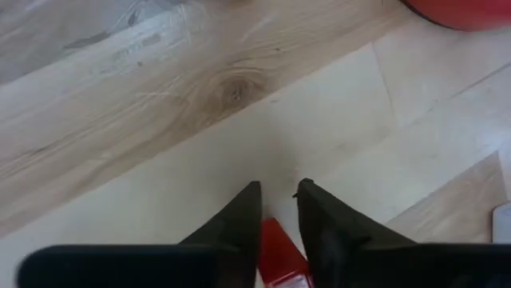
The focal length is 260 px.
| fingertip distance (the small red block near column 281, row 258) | 0.026 metres |
